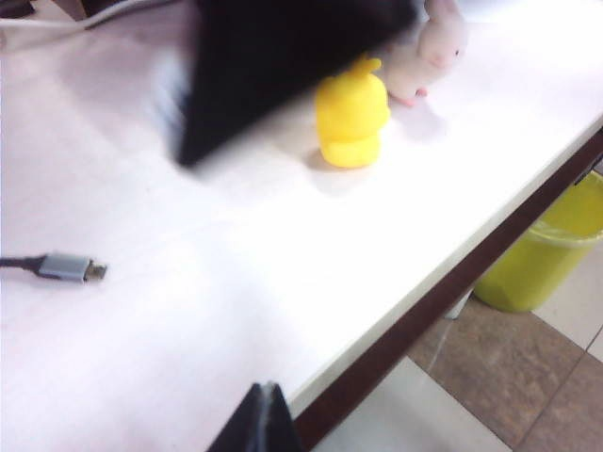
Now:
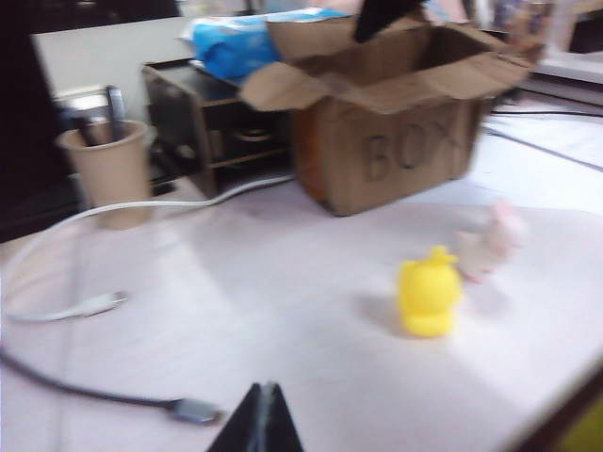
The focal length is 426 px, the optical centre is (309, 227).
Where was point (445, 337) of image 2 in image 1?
[372, 166]
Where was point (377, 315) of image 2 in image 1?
[293, 148]
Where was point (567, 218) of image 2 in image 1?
[511, 33]
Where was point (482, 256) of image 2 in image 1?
[416, 70]
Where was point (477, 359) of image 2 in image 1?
[404, 186]
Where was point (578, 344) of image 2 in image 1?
[513, 163]
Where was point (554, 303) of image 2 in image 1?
[491, 123]
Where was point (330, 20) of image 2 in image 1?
out of view
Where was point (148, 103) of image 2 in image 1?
out of view
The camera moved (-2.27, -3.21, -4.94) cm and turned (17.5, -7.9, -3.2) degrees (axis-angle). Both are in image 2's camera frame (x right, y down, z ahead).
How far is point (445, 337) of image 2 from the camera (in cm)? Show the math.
Match in image 1: (372, 166)
Lens distortion: small
Without the rotation = (372, 166) rotated by (-17.5, 7.9, 3.2) degrees = (434, 303)
Shift in y = 303 - 337 = -34 px
Pixels from centre = 303 - 227 = 76 px
Depth = (focal length * move down - pixels from centre * move ahead) / shift = (426 * (-3.21) - 76 * (-4.94)) / (-34) = (-1367.46 - (-375.44)) / (-34) = -992.02 / (-34) = 29.2 cm
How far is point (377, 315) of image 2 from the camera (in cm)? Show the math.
Match in image 1: (293, 148)
Lens distortion: small
Without the rotation = (293, 148) rotated by (-17.5, 7.9, 3.2) degrees = (353, 280)
Shift in y = 280 - 315 = -35 px
Pixels from centre = 280 - 227 = 53 px
Depth = (focal length * move down - pixels from centre * move ahead) / shift = (426 * (-3.21) - 53 * (-4.94)) / (-35) = (-1367.46 - (-261.82)) / (-35) = -1105.64 / (-35) = 31.6 cm
